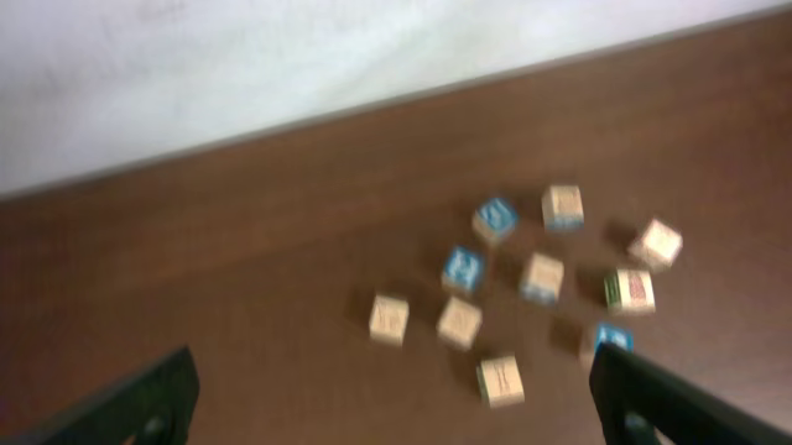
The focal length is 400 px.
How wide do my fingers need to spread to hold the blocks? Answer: I'd put it at 3.5 cm.
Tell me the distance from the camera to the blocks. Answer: Looks like 37.7 cm.
